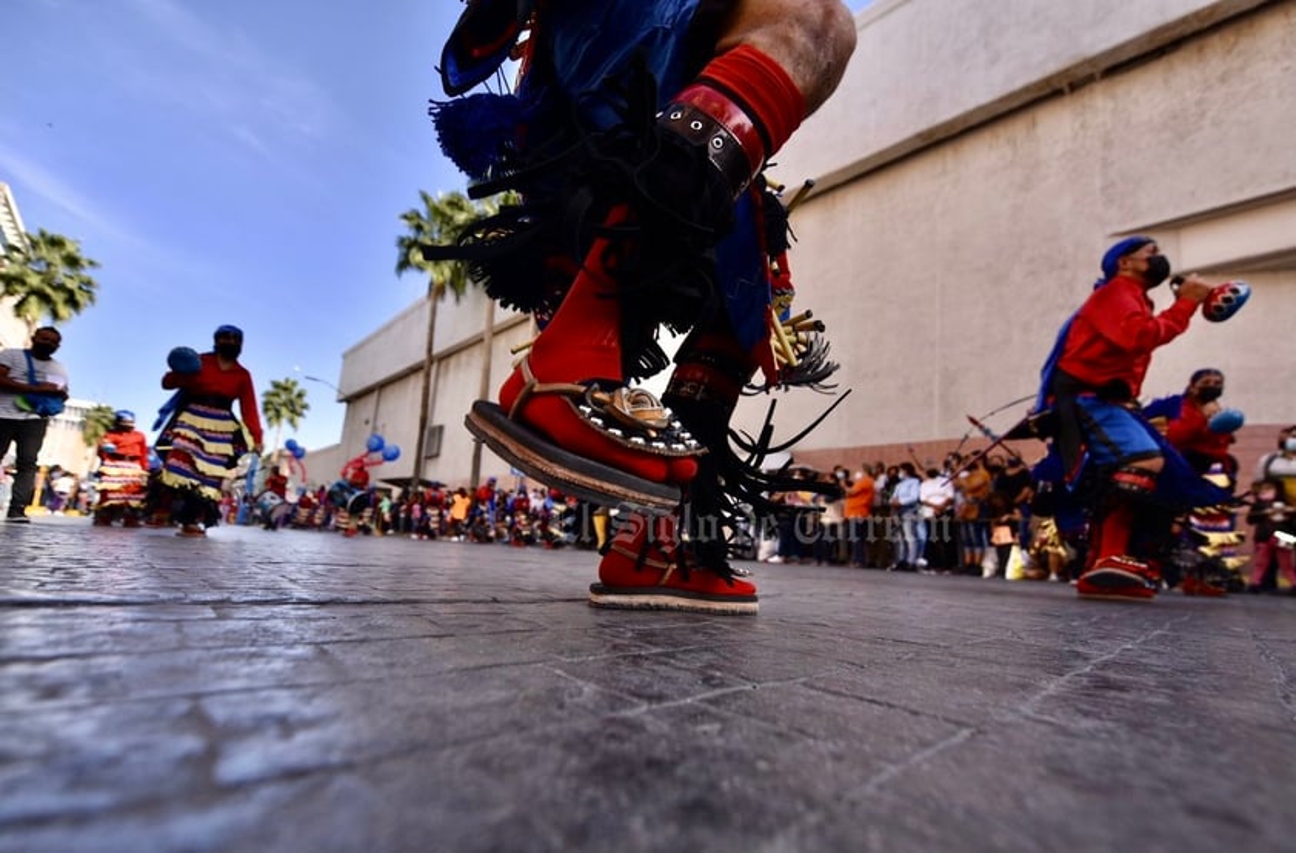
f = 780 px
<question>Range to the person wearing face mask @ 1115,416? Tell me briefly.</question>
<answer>392 centimeters, roughly.</answer>
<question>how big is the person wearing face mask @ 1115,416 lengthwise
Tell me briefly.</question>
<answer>About 181 centimeters, I think.</answer>
